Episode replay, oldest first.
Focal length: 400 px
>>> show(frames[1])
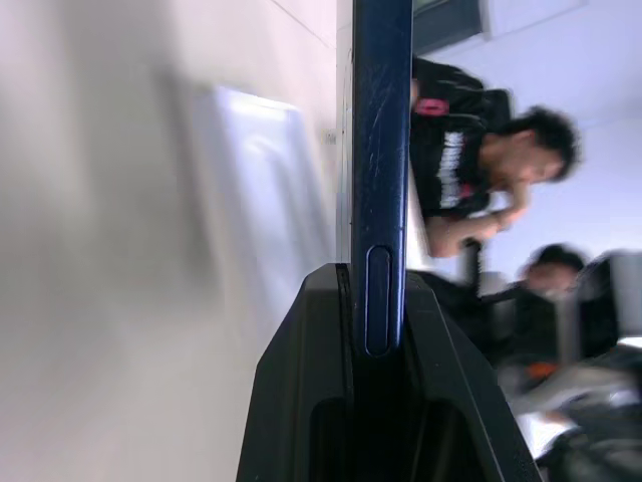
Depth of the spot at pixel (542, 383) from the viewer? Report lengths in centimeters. 21.1 cm
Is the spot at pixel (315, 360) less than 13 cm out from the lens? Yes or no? Yes
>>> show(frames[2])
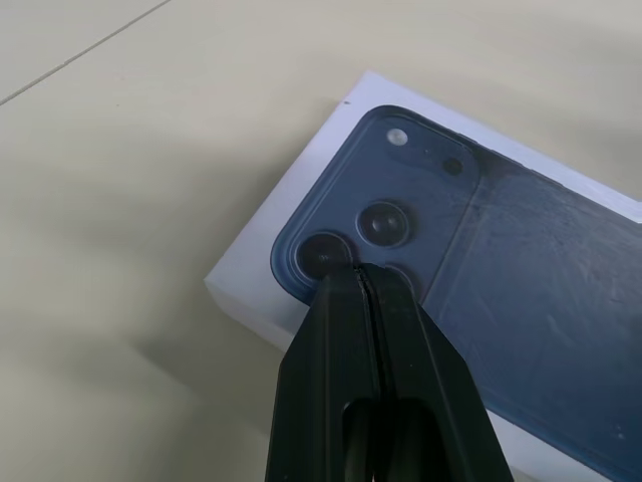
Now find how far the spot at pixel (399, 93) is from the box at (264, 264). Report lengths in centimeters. 7.4 cm
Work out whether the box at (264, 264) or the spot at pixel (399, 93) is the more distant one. The spot at pixel (399, 93)
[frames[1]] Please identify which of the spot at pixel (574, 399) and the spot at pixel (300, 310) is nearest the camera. The spot at pixel (300, 310)
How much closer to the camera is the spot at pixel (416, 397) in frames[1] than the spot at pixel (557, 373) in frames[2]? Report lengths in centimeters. 3.9 cm
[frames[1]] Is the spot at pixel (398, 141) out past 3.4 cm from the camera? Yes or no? Yes
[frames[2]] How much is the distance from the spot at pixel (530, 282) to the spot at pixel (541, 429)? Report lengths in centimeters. 3.7 cm
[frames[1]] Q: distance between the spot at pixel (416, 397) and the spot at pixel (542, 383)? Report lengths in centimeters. 19.5 cm
